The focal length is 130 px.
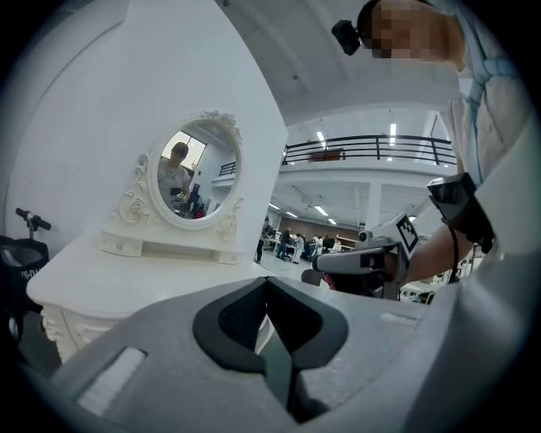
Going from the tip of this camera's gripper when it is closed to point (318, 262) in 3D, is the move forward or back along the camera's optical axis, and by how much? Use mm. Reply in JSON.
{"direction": "forward", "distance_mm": 53}

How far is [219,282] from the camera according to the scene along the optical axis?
1.541 feet

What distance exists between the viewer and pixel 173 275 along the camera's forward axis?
1.254 feet

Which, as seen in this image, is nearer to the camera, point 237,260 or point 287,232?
point 237,260

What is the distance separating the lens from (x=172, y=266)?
429 millimetres

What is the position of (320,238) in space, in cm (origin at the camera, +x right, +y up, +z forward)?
(236.0, -108.0, 550.4)

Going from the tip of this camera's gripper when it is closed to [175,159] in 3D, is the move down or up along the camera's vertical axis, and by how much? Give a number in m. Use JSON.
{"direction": "up", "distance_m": 0.335}

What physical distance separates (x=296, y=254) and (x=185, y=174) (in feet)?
18.543

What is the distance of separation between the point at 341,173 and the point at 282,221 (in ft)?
11.765

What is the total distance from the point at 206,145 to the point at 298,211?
16.447ft

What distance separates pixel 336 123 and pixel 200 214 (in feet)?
17.658

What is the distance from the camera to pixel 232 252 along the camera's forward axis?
700 millimetres

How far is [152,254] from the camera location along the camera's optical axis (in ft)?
1.426

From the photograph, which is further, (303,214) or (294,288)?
(303,214)

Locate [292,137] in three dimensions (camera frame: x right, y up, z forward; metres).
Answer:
(0.985, 3.304, 4.878)

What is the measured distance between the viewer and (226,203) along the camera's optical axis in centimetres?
76.3

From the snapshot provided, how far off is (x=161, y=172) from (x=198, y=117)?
347 millimetres

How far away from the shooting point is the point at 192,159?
60.1cm

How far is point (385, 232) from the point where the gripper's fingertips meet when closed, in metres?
0.193

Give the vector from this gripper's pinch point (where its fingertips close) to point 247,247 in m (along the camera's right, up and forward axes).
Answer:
(-0.175, -0.196, 0.851)

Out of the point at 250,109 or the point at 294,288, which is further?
the point at 250,109

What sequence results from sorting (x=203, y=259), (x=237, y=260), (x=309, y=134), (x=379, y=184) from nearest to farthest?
(x=203, y=259) → (x=237, y=260) → (x=379, y=184) → (x=309, y=134)

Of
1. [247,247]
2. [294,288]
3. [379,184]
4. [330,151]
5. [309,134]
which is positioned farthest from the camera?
[309,134]

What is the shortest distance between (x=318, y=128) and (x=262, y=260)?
552.6cm

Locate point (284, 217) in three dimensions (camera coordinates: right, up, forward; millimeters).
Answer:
(696, -115, 5644)

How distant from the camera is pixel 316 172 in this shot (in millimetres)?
2853

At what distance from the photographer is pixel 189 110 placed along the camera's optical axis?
0.485m
